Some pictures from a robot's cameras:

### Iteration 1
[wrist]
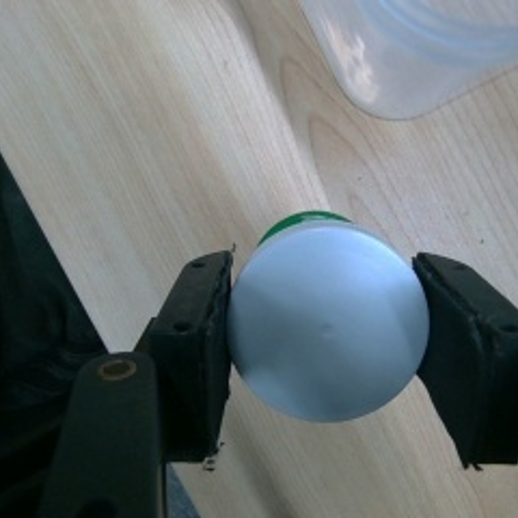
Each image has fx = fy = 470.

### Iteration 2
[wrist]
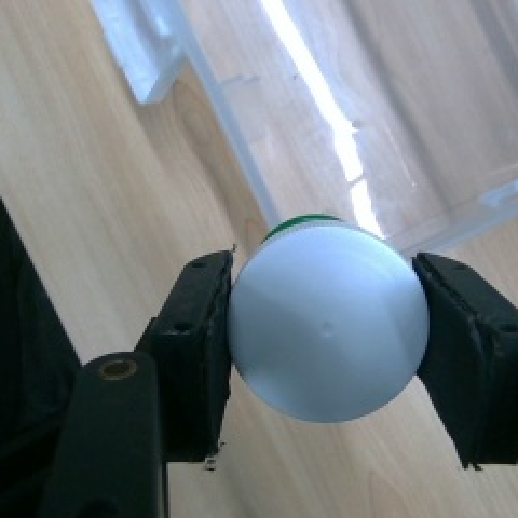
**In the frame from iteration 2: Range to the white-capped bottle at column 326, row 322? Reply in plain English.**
It's about 85 mm away.


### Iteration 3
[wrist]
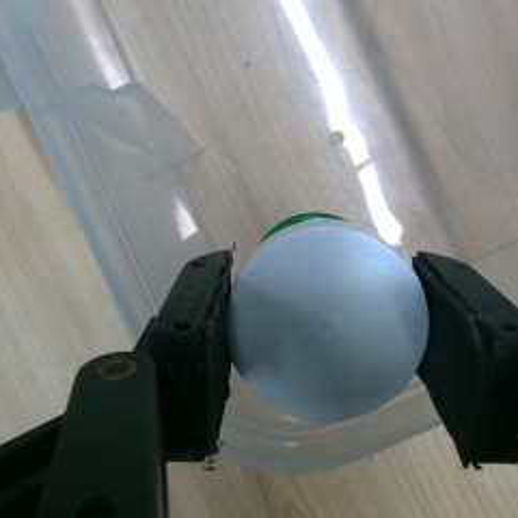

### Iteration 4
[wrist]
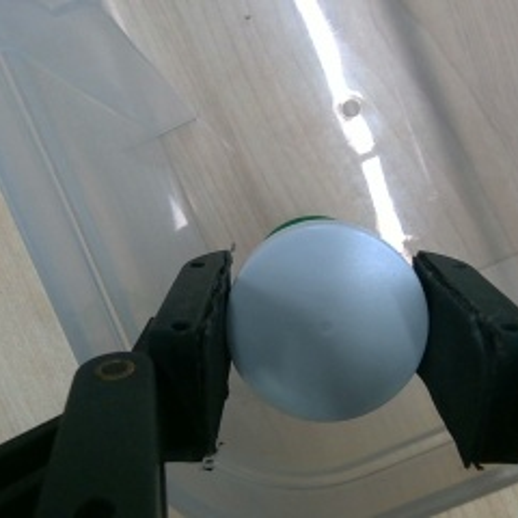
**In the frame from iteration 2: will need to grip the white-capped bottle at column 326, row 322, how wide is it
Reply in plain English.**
I'd put it at 37 mm.

